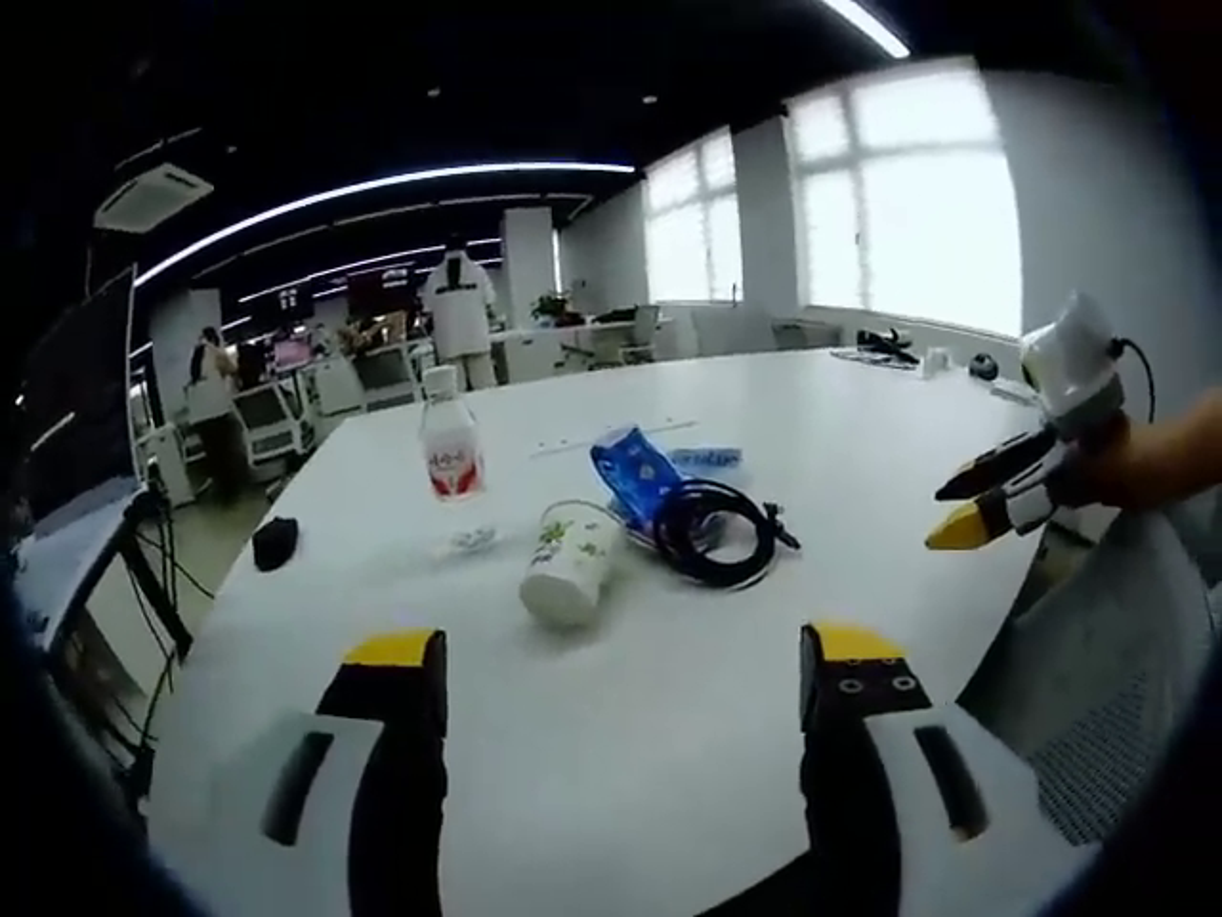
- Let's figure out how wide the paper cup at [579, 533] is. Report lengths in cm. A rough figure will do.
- Around 5 centimetres.
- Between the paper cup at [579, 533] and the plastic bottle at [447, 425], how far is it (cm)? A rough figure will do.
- Around 15 centimetres.
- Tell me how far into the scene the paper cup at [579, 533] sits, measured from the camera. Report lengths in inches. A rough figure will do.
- Around 11 inches.
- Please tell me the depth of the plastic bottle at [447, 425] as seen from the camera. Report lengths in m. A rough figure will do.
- Around 0.32 metres.
